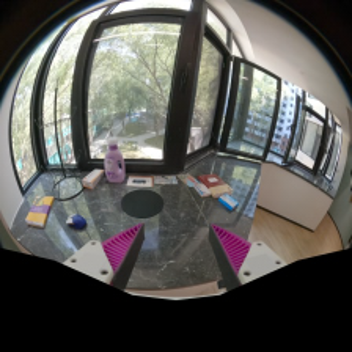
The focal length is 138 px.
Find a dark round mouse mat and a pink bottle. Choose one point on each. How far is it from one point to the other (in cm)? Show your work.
Dark round mouse mat: at (141, 203), depth: about 67.4 cm
Pink bottle: at (113, 160), depth: about 72.0 cm
Difference across the image: about 28.7 cm
Depth difference = 72.0 - 67.4 = 4.6 cm
Distance = sqrt(difference across the image^2 + depth difference^2) = sqrt(28.7^2 + 4.6^2) = 29.1 cm
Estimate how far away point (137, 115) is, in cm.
75.5
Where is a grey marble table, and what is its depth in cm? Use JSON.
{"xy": [176, 228], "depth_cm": 56.5}
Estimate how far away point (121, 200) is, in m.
0.669
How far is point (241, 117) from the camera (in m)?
1.265
